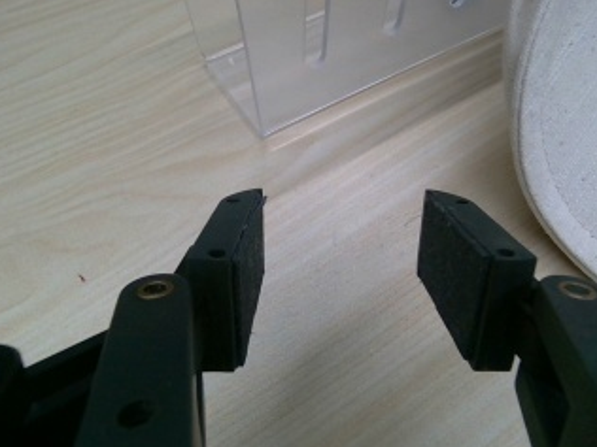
[request] Which is closer: the spot at pixel (541, 334), the spot at pixel (401, 208)?
[reply] spot at pixel (541, 334)
[request] For this image, determine the depth of the spot at pixel (407, 93). Use millimetres. Just the number.
[reply] 194
[request] depth of the spot at pixel (78, 27)
Use millimetres. Just the number.
[reply] 233
[request] Say whether the spot at pixel (119, 57) is located less than 390 millimetres from the camera that shot this. True or false?
[reply] True
[request] How far back from the lens is the spot at pixel (412, 259)? Use millimetres. Just the number.
[reply] 148
[request] From where this photo was taken, how far away is the spot at pixel (410, 110)? Use millimetres. Just the number.
[reply] 188
